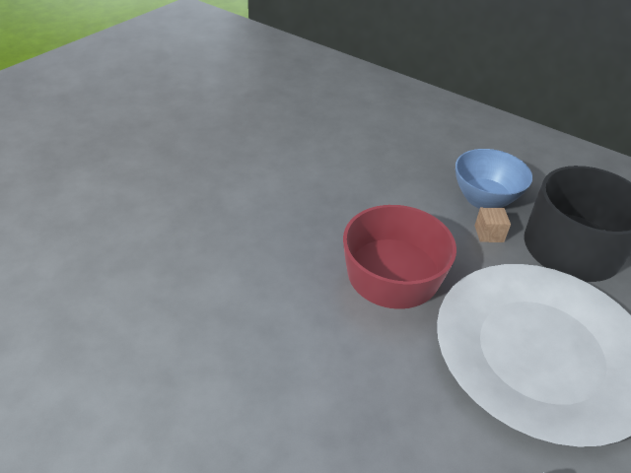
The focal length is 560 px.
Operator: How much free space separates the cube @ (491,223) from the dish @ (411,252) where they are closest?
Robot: 7 cm
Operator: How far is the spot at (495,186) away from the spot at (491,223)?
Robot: 11 cm
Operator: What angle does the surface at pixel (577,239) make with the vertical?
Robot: 1 deg
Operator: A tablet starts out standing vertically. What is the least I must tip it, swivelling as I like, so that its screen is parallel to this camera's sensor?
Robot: 44 deg
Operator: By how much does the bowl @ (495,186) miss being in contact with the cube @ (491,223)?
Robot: 1 cm
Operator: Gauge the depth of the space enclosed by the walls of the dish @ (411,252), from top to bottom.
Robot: 5 cm
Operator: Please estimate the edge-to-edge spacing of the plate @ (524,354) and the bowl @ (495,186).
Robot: 10 cm
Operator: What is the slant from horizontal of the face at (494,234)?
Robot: 90 deg
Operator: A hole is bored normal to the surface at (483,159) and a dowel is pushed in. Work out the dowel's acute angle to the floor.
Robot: 21 deg
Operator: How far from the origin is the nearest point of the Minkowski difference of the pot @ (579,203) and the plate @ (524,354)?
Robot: 1 cm
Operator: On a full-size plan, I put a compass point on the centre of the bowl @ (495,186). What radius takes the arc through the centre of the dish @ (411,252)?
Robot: 20 cm
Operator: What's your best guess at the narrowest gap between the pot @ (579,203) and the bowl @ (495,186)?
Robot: 2 cm
